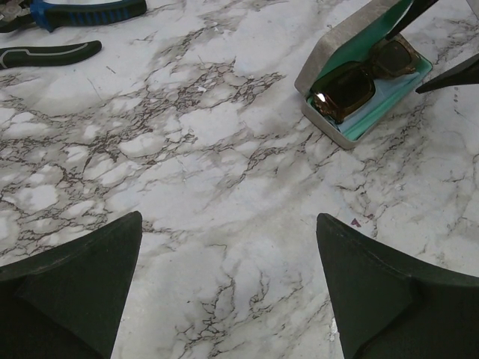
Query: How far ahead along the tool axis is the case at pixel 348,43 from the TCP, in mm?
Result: 175 millimetres
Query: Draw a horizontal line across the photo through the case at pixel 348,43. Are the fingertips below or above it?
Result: below
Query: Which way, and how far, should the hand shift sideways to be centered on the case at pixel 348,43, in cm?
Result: 10.0 centimetres right
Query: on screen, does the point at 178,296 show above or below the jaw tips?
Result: below
